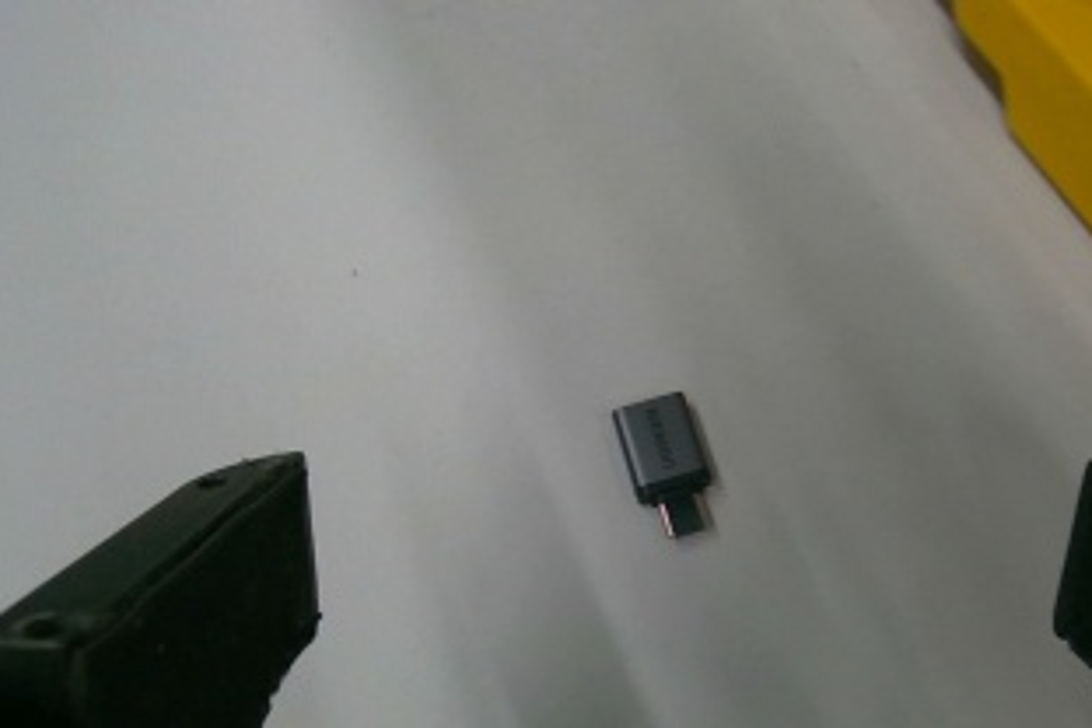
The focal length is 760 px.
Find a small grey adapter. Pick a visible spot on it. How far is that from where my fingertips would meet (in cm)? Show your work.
Where the fingertips would meet: at (668, 464), depth ≈ 11.2 cm
Small grey adapter: at (666, 460), depth ≈ 14.2 cm
Forward = object depth - fingertip depth = 14.2 - 11.2 = 3.0 cm
Right of the fingertips ≈ 0.2 cm
Down from the fingertips ≈ 0.1 cm
Total distance = sqrt(forward^2 + right^2 + down^2) = sqrt(3.0^2 + 0.2^2 + 0.1^2) = 3.0 cm
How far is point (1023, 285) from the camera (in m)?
0.160
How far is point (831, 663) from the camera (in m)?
0.137
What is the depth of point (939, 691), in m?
0.135
